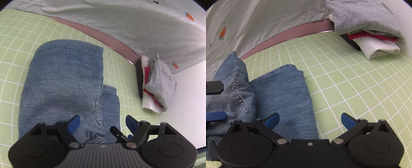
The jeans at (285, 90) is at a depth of 201 mm.
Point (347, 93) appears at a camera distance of 209 mm.
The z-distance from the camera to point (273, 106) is 185 mm.
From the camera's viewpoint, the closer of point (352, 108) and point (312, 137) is point (312, 137).
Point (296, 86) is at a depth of 201 mm.
